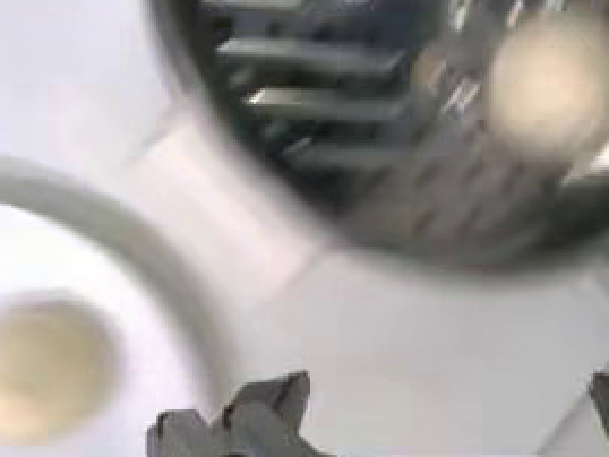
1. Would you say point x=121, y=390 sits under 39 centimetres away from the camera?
No.
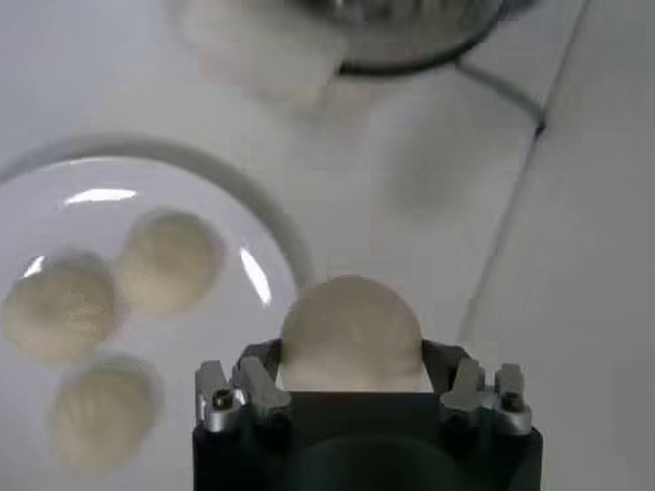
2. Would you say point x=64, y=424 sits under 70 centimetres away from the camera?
Yes.
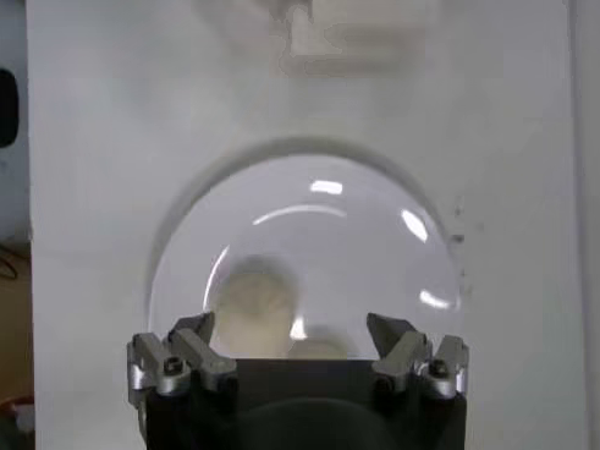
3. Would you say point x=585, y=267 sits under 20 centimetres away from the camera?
No.
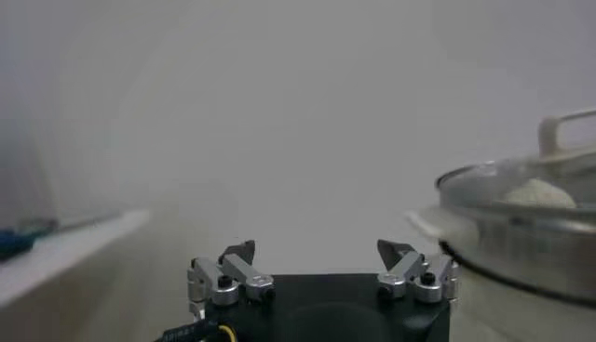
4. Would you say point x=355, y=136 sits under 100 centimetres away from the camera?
Yes.
